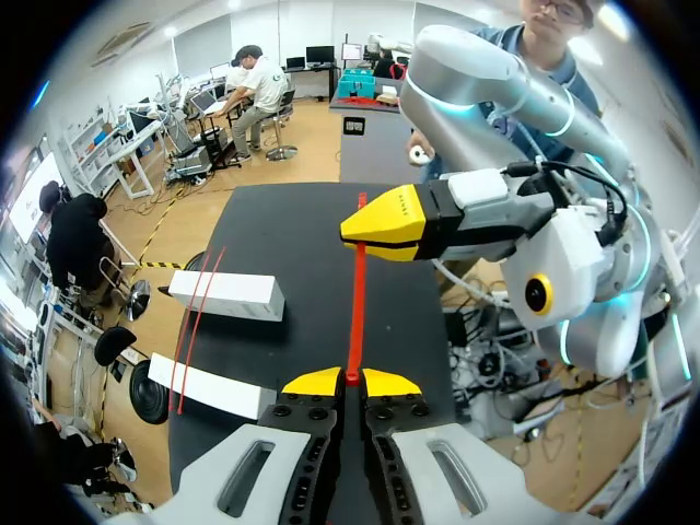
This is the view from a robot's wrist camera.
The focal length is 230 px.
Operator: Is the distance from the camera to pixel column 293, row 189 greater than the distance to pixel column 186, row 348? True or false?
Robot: true
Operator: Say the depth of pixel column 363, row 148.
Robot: 162.4 cm
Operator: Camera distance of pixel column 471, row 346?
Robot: 113.1 cm
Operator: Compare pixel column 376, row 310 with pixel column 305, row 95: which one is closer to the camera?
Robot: pixel column 376, row 310
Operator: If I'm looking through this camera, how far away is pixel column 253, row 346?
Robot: 48.1 cm
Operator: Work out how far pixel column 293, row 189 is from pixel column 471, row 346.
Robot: 118.3 cm
